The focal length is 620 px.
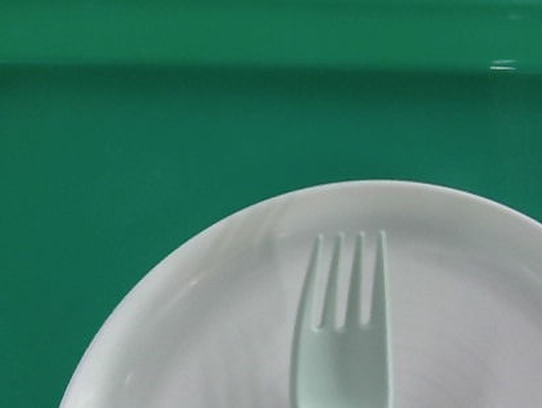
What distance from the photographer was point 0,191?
195mm

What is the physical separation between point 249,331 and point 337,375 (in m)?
0.039

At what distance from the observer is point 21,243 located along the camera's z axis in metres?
0.193

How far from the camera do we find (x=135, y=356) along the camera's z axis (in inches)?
7.02

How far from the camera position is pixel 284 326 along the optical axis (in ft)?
0.609

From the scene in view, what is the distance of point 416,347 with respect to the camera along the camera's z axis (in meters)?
0.187

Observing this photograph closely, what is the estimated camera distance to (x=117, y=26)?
182 millimetres

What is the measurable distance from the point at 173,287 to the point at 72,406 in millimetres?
41

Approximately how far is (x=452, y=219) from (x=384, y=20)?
0.200 ft

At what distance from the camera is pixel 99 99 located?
19.7 centimetres

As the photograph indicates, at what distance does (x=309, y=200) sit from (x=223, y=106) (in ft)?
0.149

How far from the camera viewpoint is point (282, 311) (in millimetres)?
186

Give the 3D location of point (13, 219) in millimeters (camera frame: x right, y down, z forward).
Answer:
(-78, 5, 194)

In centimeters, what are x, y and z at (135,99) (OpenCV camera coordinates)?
(-4.2, -3.3, 19.7)

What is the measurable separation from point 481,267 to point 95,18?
5.31 inches

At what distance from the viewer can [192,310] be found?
0.598 ft

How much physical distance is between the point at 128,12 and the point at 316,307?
97 millimetres

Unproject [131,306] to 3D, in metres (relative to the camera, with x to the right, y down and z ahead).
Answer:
(-0.038, 0.028, 0.170)
